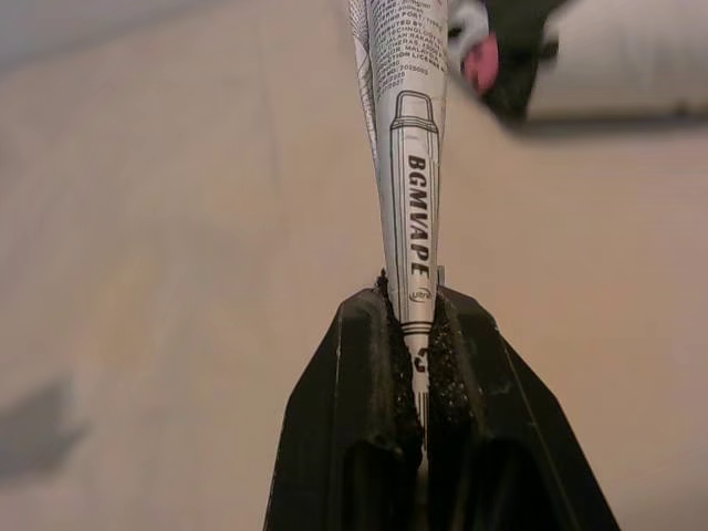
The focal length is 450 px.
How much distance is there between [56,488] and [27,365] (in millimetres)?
108

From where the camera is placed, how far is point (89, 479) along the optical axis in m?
0.24

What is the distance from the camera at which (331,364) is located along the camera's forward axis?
0.07 meters

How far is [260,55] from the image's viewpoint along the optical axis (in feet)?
1.91

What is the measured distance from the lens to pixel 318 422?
0.06 metres

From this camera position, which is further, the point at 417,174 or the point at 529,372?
the point at 417,174

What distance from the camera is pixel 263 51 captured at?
1.933ft

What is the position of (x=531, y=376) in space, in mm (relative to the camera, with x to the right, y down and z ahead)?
(26, 17, 66)

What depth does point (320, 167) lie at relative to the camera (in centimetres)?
36.7

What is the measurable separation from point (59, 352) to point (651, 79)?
1.359 feet

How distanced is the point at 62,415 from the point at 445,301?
284mm

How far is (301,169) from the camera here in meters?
0.37

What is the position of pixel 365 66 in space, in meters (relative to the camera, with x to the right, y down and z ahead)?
(0.003, -0.049, 0.114)

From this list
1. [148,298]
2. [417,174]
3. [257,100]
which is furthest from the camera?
[257,100]

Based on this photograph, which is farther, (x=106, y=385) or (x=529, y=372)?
(x=106, y=385)

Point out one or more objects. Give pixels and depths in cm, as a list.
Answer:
- black-printed white paper strip [406, 166]: 9.1 cm

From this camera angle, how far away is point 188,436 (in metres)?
0.24

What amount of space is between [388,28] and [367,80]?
0.043 feet
